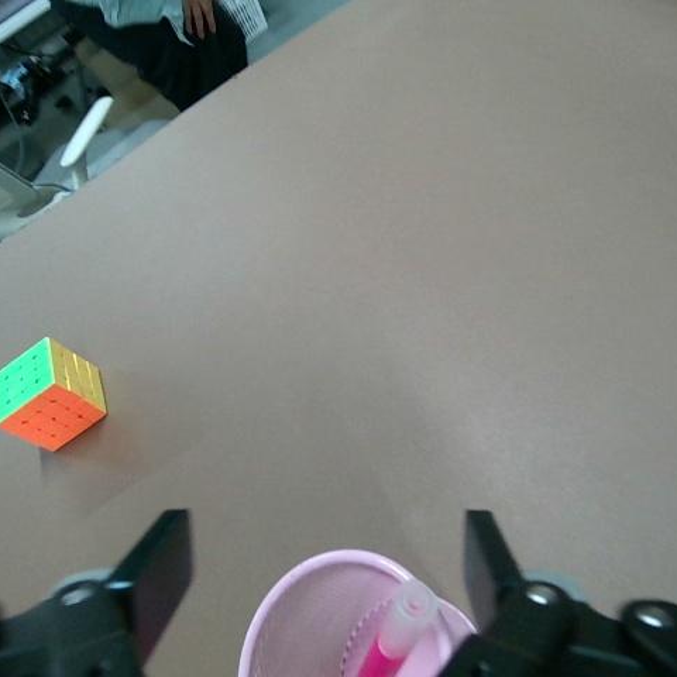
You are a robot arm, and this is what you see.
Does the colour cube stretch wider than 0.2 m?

no

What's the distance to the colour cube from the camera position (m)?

0.44

